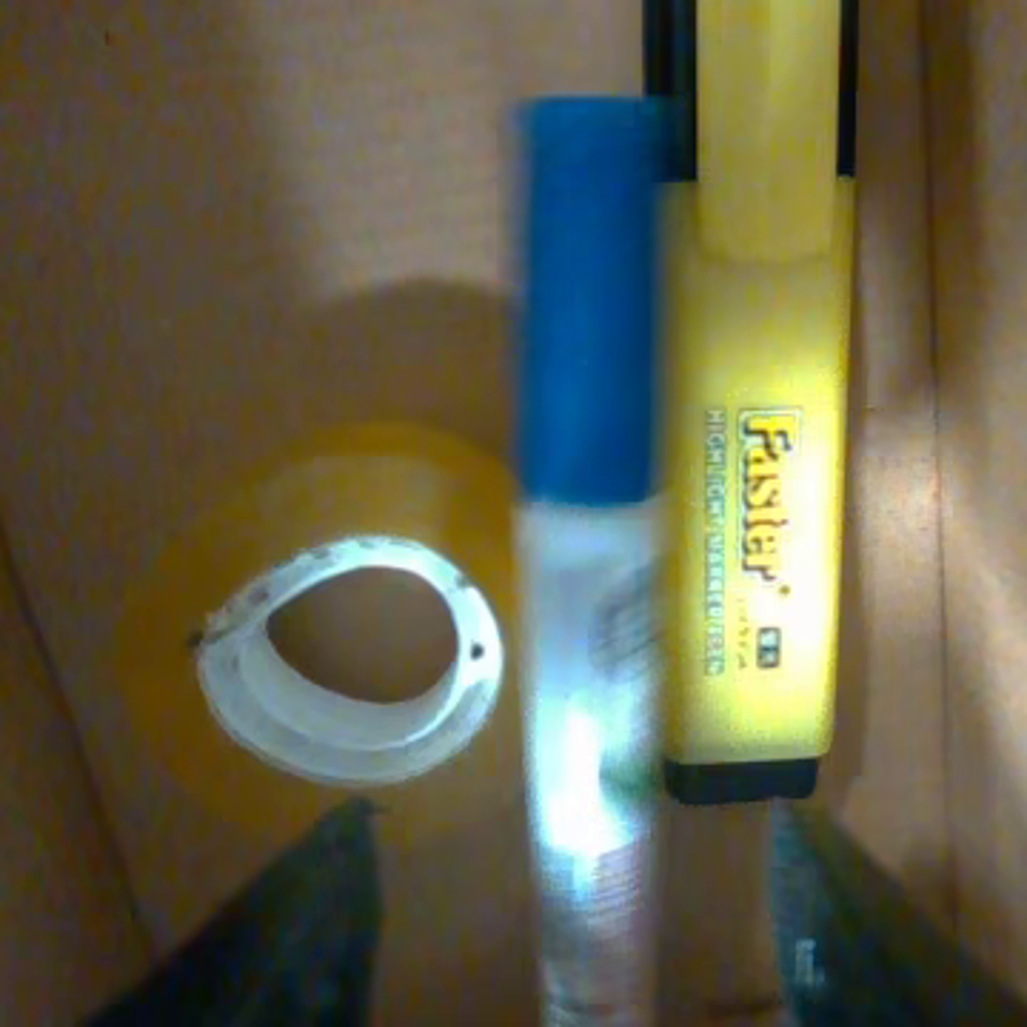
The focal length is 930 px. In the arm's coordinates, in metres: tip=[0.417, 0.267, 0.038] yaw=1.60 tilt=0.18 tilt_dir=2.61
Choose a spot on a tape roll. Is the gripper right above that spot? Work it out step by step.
Tape roll: at (380, 497)
Going straight down, the gripper lands at: (552, 669)
Error right in the image: about -0.023 m
Error up in the image: about 0.027 m
Image right, in the arm's axes = (cos(yaw), sin(yaw)) = (cos(1.60), sin(1.60)) = (-0.029, 1.000)
Image up, in the arm's axes = (-sin(yaw), cos(yaw)) = (-1.000, -0.029)
Move = error right * image right + error up * image up = -0.023 * (-0.029, 1.000) + 0.027 * (-1.000, -0.029) = (-0.026, -0.024) m
New position = tip + move = (0.417, 0.267) + (-0.026, -0.024) = (0.391, 0.243) m
Distance to move = sqrt((-0.026)^2 + (-0.024)^2) = 0.035 m
Lined up (within 0.02 m)? 0.035 >= 0.02, so no
